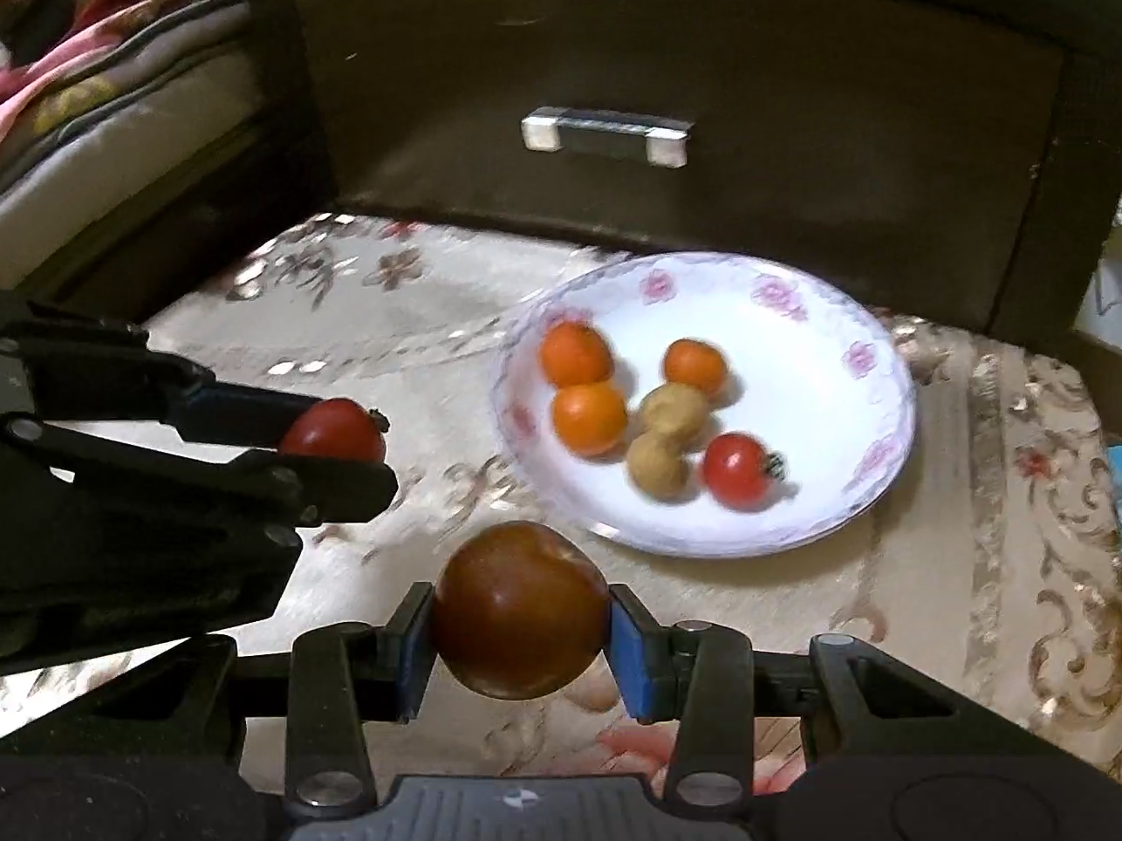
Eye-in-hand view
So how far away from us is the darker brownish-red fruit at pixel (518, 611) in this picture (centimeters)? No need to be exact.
Depth: 12 cm.
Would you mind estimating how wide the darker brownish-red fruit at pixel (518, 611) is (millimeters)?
Somewhere near 34 mm.
